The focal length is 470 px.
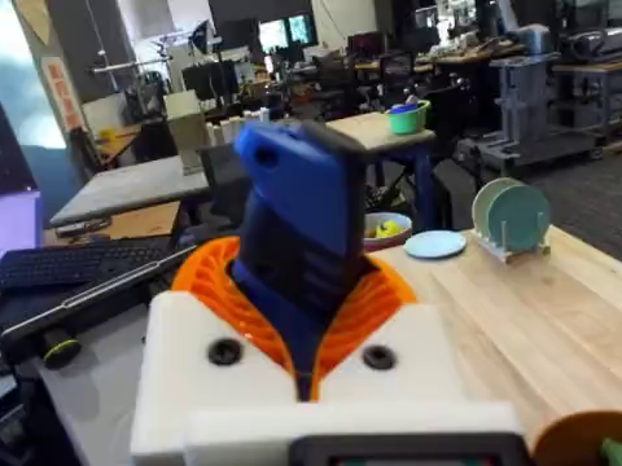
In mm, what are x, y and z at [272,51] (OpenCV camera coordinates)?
(-458, -2173, 5606)

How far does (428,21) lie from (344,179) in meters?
5.451

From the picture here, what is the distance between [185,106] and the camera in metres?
2.642

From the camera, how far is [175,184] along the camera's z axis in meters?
2.438

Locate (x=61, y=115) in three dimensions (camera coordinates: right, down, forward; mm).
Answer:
(-1623, -764, 3025)

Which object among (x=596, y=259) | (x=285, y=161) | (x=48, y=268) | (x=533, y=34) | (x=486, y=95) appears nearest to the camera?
(x=285, y=161)

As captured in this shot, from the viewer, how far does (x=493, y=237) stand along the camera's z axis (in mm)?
829

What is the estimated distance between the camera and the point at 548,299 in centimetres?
70.5

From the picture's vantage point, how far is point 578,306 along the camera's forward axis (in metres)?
0.679

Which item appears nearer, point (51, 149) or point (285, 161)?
point (285, 161)

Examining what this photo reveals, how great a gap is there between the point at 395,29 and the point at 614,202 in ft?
10.404

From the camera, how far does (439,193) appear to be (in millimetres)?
2608

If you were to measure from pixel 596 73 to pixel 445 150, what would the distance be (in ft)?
4.778

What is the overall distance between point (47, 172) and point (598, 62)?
13.767 feet

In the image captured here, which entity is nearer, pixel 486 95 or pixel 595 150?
pixel 595 150

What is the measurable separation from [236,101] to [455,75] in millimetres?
2178

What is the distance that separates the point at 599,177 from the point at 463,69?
5.008 ft

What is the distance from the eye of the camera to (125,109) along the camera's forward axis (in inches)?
221.86

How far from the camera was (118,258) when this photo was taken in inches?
42.57

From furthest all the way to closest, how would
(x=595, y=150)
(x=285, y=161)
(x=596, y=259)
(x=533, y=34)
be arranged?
(x=595, y=150) → (x=533, y=34) → (x=596, y=259) → (x=285, y=161)

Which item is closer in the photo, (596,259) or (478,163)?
(596,259)

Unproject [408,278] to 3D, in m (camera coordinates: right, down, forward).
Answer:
(0.170, 0.080, 0.835)

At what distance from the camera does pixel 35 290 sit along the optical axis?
106.4 centimetres
